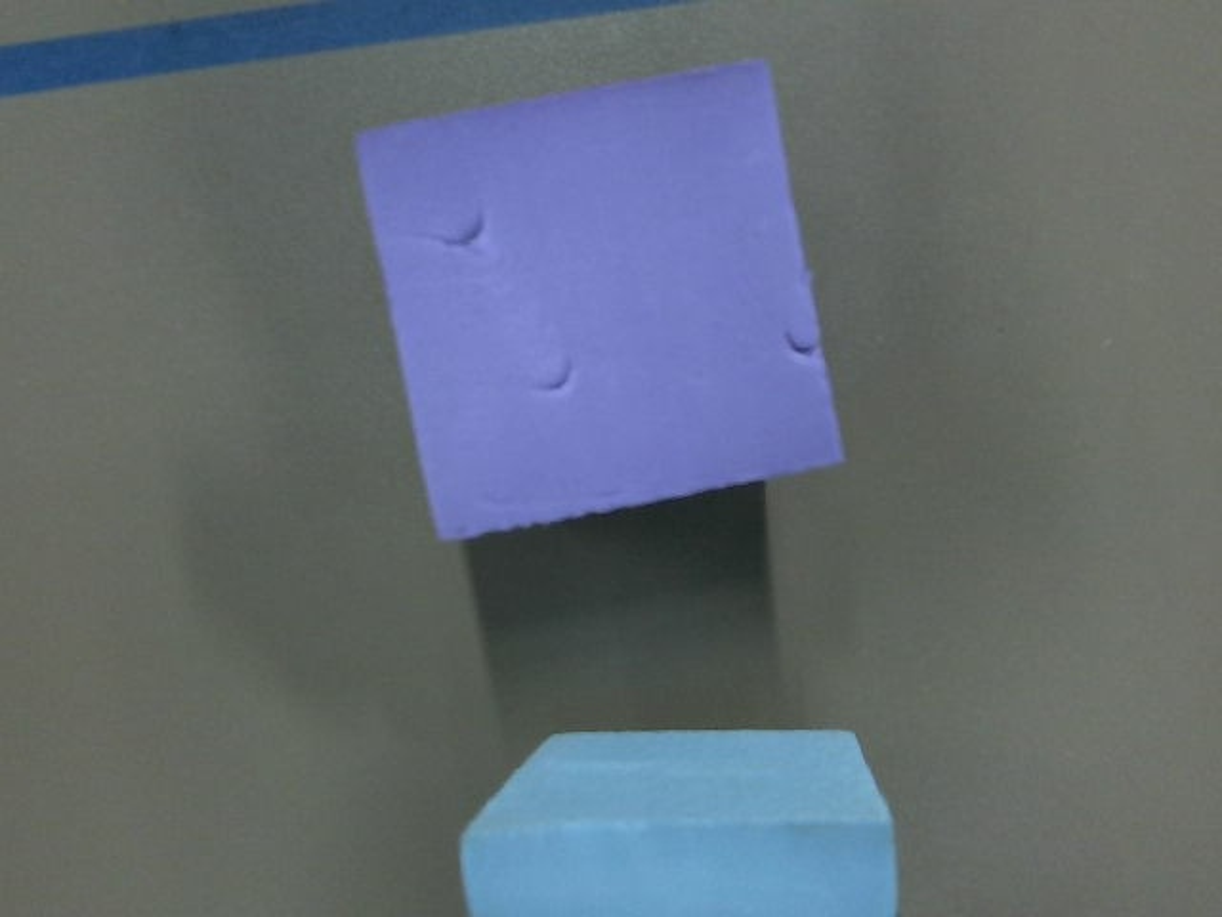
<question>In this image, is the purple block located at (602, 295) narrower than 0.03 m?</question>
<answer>No</answer>
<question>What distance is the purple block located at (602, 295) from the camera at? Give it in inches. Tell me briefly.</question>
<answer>The distance between the lens and the purple block located at (602, 295) is 5.0 in.</answer>
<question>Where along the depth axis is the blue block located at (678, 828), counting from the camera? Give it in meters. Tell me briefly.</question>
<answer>In this image, the depth of the blue block located at (678, 828) is roughly 0.116 m.</answer>
